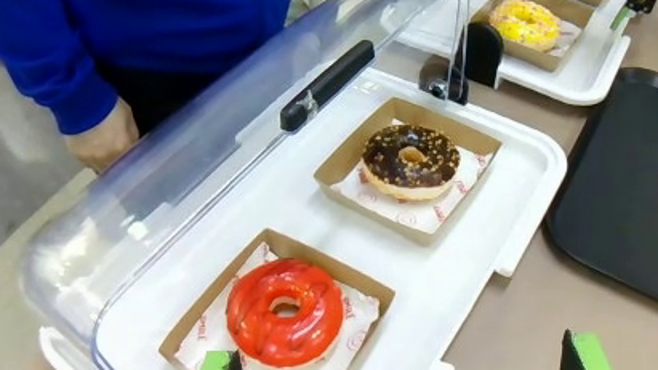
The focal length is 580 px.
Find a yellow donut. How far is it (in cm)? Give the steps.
Pixel: (524, 23)
Endpoints: (490, 14), (560, 33)
Span in the image = sqrt((560 - 490)**2 + (33 - 14)**2) = 73 px
Actual span ~ 9.5 cm
Depth = focal length * actual span / span in the image = 580 * 9.5 / 73 = 75.5 cm
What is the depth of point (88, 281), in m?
0.289
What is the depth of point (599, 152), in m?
0.603
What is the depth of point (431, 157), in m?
0.563
